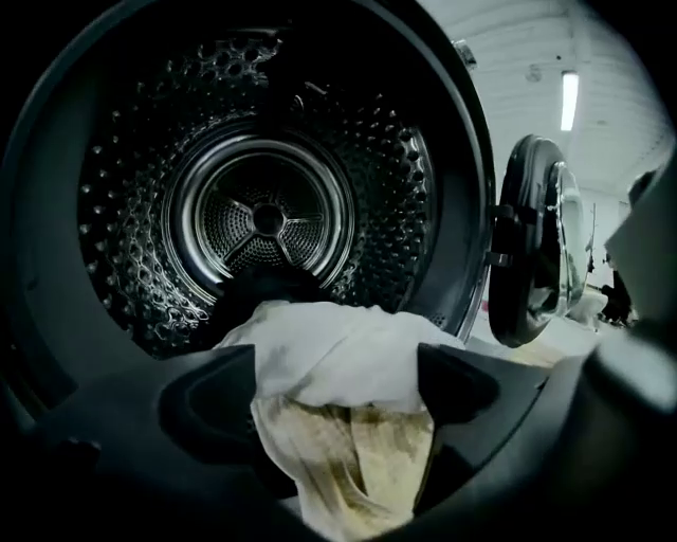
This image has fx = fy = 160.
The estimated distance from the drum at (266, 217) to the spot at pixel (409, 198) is 40.1 centimetres.
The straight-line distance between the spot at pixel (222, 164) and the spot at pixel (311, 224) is 32.7 centimetres.
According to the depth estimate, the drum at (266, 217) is 44.1 centimetres from the camera.
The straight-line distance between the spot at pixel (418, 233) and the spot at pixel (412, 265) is 7.7 centimetres.
